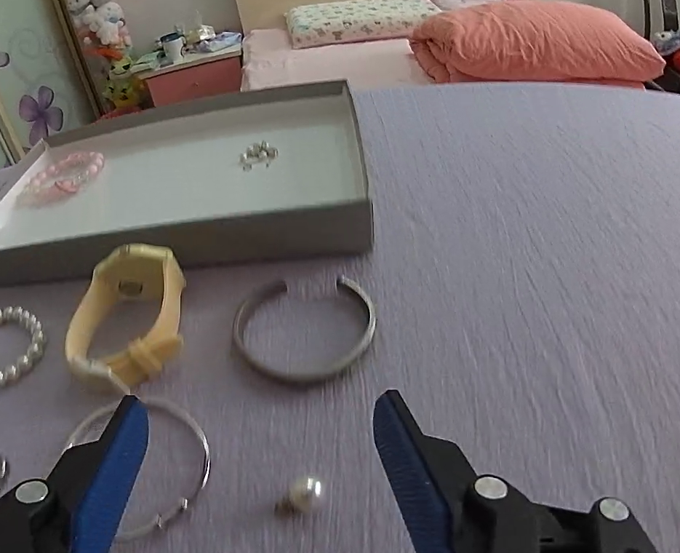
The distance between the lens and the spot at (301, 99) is 38.7 centimetres.
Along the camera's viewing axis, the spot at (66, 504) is 6.3 centimetres out.
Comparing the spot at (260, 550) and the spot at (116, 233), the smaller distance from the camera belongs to the spot at (260, 550).
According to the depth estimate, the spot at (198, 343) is 21.2 centimetres from the camera.
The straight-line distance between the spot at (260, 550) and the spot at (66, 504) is 9.6 centimetres.
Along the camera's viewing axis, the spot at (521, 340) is 20.0 centimetres out.
